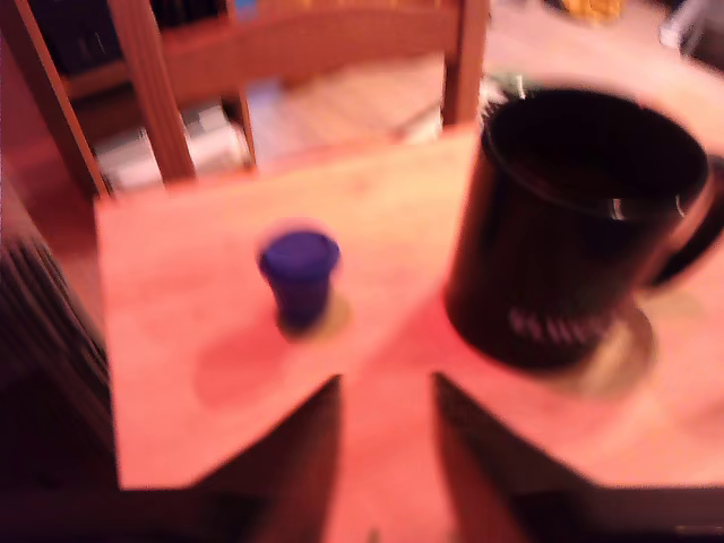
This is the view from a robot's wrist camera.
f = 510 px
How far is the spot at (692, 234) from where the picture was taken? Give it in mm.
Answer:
241 mm
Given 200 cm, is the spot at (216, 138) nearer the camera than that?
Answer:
Yes
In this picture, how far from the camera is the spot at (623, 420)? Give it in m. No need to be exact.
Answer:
0.22 m
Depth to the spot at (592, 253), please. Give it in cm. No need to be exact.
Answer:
18 cm
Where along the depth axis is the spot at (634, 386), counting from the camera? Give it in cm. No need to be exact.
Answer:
23 cm
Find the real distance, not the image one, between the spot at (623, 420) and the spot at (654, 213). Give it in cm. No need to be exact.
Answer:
10 cm
